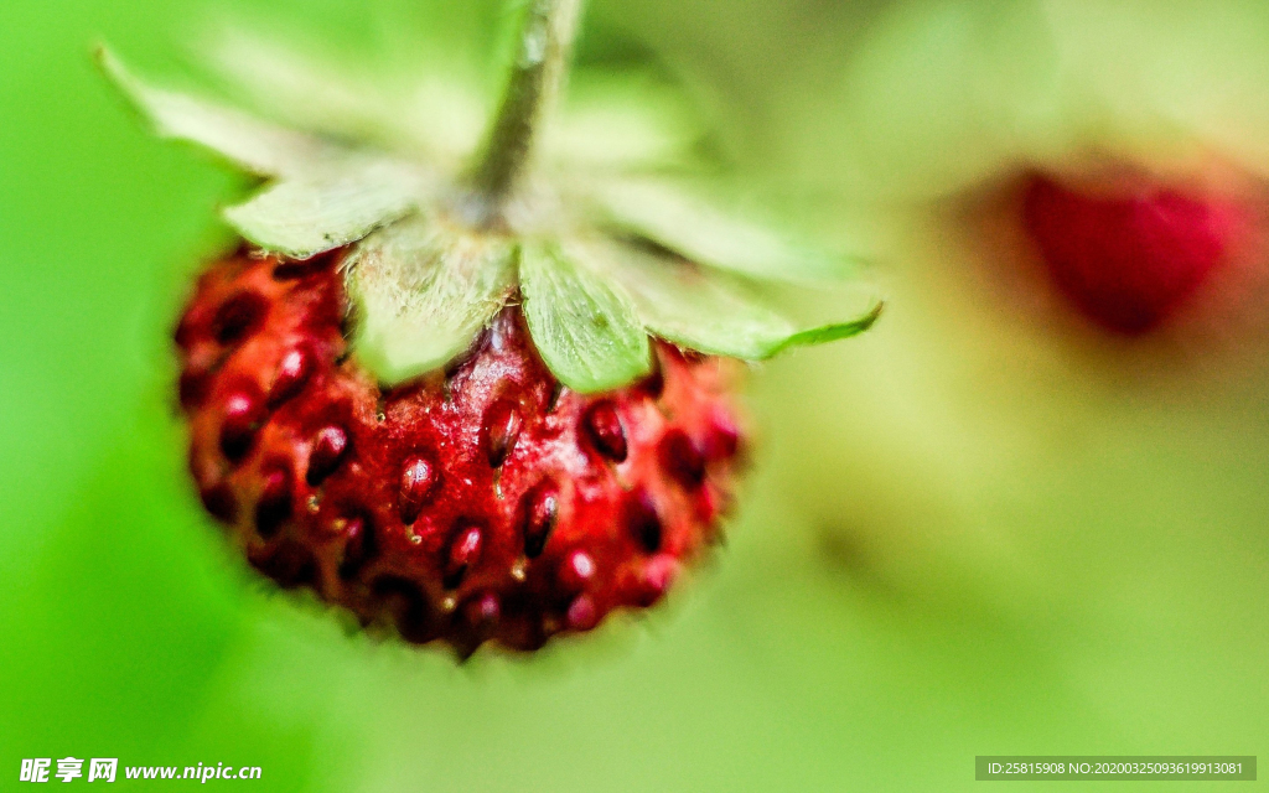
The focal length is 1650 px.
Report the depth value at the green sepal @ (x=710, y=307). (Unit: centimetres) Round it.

around 4 cm

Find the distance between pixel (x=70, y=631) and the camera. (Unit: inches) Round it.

around 2 in

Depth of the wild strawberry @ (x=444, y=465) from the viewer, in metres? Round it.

around 0.04 m

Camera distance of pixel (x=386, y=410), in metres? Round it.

around 0.04 m

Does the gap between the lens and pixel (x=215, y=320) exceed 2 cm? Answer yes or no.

yes

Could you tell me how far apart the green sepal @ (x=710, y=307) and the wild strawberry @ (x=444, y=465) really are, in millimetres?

around 7 mm

